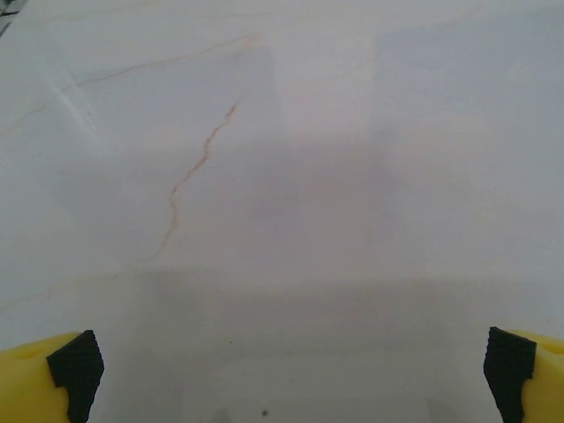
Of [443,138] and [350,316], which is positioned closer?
[350,316]

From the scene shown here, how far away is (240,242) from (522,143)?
134 millimetres

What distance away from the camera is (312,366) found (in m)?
0.14

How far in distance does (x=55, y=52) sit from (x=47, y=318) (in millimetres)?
216

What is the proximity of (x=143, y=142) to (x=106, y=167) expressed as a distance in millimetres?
24

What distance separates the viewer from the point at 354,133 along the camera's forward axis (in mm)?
193

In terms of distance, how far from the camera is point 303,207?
0.568 ft

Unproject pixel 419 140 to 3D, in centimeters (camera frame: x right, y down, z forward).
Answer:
(6.5, -3.4, 18.4)

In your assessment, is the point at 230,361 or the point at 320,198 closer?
the point at 230,361

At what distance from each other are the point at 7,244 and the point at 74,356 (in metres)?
0.14

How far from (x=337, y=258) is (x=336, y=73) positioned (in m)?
0.12

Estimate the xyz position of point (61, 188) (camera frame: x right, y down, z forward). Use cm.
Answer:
(-11.6, -1.2, 20.4)

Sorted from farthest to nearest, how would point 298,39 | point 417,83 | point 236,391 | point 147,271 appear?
point 298,39 → point 417,83 → point 147,271 → point 236,391

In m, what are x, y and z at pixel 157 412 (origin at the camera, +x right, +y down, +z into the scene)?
(-0.043, 0.070, 0.135)

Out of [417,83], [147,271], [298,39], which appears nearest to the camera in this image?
[147,271]

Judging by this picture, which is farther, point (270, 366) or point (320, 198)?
point (320, 198)

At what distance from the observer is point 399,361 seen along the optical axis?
0.13m

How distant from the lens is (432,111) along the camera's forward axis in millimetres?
193

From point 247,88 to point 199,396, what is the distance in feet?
0.54

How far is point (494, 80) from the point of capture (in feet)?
0.65

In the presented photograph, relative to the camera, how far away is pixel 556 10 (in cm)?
22.2

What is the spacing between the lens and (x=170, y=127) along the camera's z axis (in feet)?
0.72

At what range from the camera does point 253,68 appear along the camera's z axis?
23.7 centimetres
